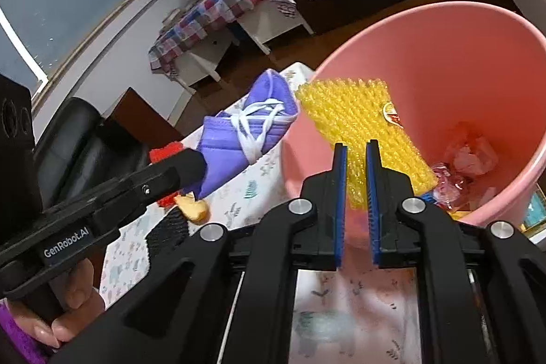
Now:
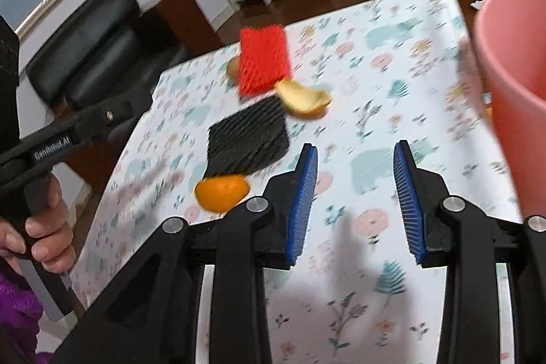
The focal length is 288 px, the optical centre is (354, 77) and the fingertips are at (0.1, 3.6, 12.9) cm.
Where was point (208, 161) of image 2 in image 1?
[150, 265]
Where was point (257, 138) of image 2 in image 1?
[172, 245]
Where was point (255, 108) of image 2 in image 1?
[167, 221]
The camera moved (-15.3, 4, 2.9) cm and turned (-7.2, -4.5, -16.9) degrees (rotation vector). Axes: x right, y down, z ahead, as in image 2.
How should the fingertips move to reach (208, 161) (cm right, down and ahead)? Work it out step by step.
In image 1: (150, 265)
Lens distortion: too large to triangulate
Estimated depth ≈ 25.9 cm
Right of the camera ≈ -15.0 cm
Down from the camera ≈ 8.7 cm
From the fingertips = (right, down, depth) - fingertips = (-15.0, 8.7, 25.9) - (0.1, 3.6, 12.9) = (-15.1, 5.1, 13.0) cm
Between the fingers? no
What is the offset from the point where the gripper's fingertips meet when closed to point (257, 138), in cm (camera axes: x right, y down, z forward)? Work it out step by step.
In image 1: (172, 245)
Lens distortion: too large to triangulate
Estimated depth ≈ 26.3 cm
Right of the camera ≈ -9.4 cm
Down from the camera ≈ 5.9 cm
From the fingertips = (right, down, depth) - fingertips = (-9.4, 5.9, 26.3) - (0.1, 3.6, 12.9) = (-9.5, 2.3, 13.4) cm
Between the fingers? no
